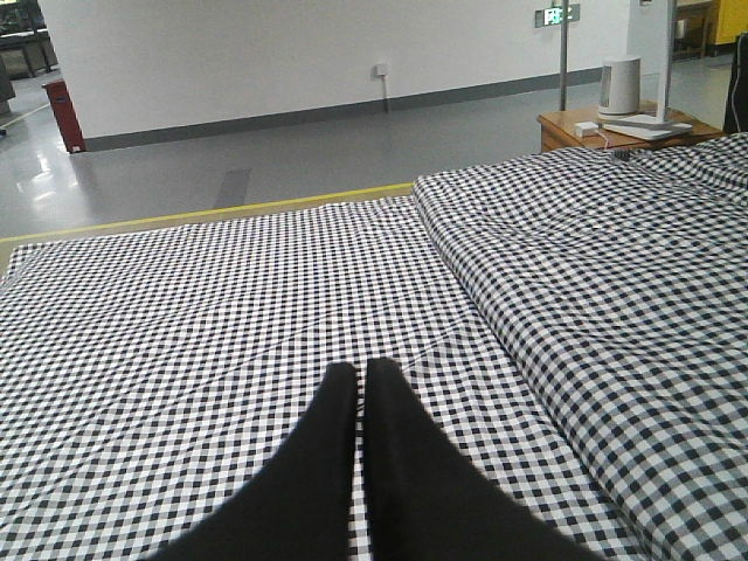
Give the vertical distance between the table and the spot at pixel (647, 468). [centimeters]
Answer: Its height is 6.4 cm.
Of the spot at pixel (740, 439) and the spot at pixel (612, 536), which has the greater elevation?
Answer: It's the spot at pixel (740, 439).
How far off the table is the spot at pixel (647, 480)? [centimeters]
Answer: It's 5.9 cm up.
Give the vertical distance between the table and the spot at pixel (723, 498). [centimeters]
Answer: Its height is 7.8 cm.
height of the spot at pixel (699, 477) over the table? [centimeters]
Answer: It's 7.6 cm up.
